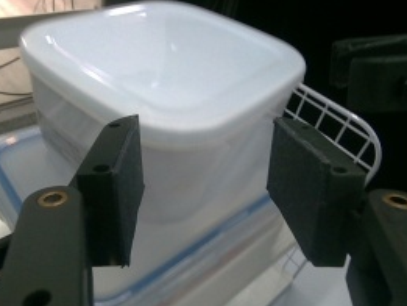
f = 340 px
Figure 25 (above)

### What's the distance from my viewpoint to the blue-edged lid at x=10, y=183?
About 0.170 metres.

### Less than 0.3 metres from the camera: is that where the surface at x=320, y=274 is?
No.

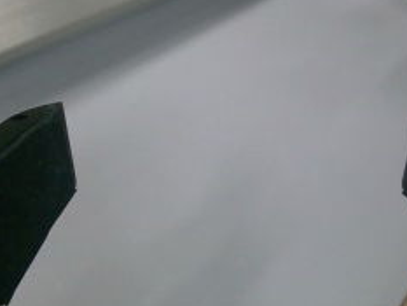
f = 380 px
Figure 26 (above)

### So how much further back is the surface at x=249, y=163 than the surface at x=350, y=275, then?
About 0.032 metres.

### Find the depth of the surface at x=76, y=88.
About 0.238 metres.

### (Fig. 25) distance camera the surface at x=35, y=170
About 0.181 metres.

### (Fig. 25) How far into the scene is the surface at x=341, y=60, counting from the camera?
About 0.188 metres.

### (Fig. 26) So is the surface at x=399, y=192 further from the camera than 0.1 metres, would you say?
Yes.

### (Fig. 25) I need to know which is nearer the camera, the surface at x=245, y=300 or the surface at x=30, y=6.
The surface at x=245, y=300.

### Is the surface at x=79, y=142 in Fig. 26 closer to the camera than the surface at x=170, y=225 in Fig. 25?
No.

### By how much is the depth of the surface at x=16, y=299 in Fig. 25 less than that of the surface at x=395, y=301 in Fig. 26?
0.132 metres.

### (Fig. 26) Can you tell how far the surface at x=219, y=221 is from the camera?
About 0.194 metres.

